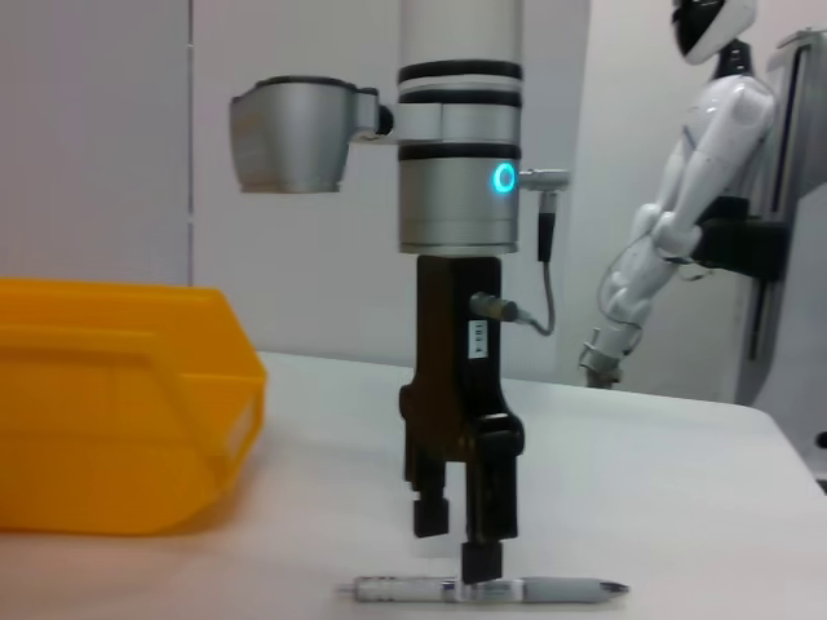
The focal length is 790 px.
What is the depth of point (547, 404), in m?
0.725
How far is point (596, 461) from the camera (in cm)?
59.4
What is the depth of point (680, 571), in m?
0.440
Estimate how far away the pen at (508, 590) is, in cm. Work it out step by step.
True span ≈ 14.8 cm
Edge pixels: (340, 589), (627, 591)
Apparent span = sqrt((627 - 340)^2 + (591 - 589)^2) = 287 px
Depth = focal length * true span / apparent span = 790 * 14.8 / 287 = 40.7 cm
